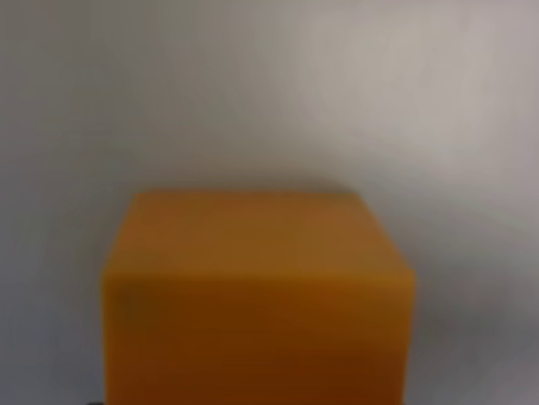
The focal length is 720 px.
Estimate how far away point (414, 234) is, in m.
0.142
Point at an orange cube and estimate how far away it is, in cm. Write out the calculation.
Pixel: (252, 371)
Opposite edges: (105, 359), (405, 365)
Apparent size = √((405 − 105)² + (365 − 359)²) = 300 px
Actual size ≈ 4.0 cm
Depth = focal length × actual size / apparent size = 720 × 4.0 / 300 = 9.6 cm
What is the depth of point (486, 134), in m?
0.136
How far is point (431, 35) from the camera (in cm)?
13.0
